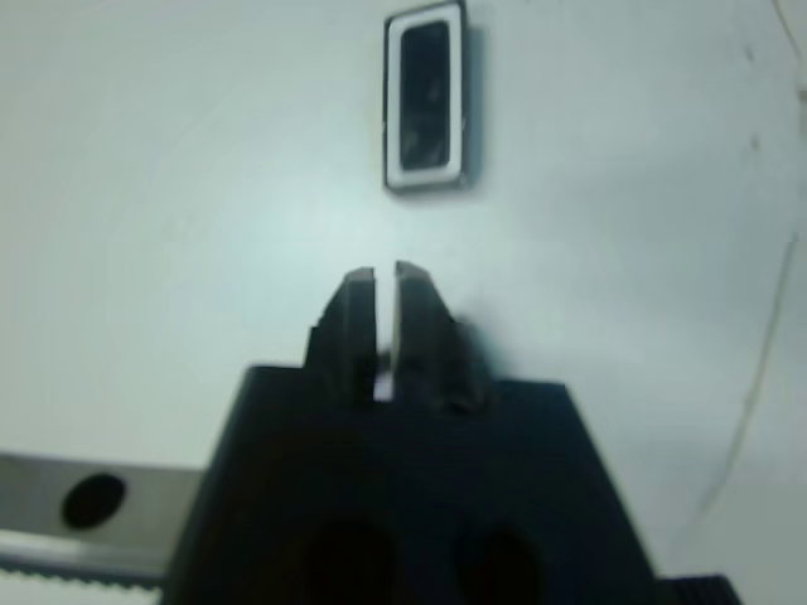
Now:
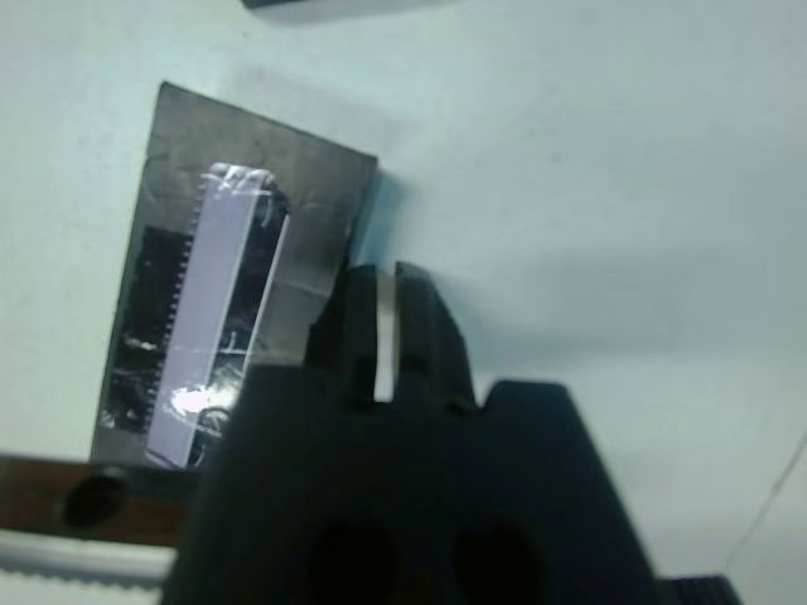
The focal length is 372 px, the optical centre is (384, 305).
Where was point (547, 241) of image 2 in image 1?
[527, 316]
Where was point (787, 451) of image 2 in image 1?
[708, 488]
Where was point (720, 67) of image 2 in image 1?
[632, 234]
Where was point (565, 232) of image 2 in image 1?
[537, 312]
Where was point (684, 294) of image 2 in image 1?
[611, 357]
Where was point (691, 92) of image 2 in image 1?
[612, 247]
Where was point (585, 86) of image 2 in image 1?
[550, 241]
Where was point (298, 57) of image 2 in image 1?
[412, 220]
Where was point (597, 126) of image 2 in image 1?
[556, 261]
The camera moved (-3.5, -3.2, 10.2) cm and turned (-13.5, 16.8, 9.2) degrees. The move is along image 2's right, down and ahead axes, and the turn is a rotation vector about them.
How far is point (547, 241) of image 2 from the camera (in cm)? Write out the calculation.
Same point in image 1: (527, 316)
Lens distortion: small
With the camera's turn undone = (527, 316) rotated by (13.5, -16.8, -9.2) degrees = (407, 215)
Shift in x = 407 - 547 = -140 px
Pixels from centre = 407 - 384 = 23 px
Depth = (focal length * move right - pixels from centre * move ahead) / shift = (372 * (-3.5) - 23 * 10.2) / (-140) = (-1302 - 234.6) / (-140) = -1536.6 / (-140) = 11.0 cm
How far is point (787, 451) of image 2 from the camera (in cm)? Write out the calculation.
Same point in image 1: (708, 488)
Lens distortion: too large to triangulate
Depth ≈ 12.2 cm
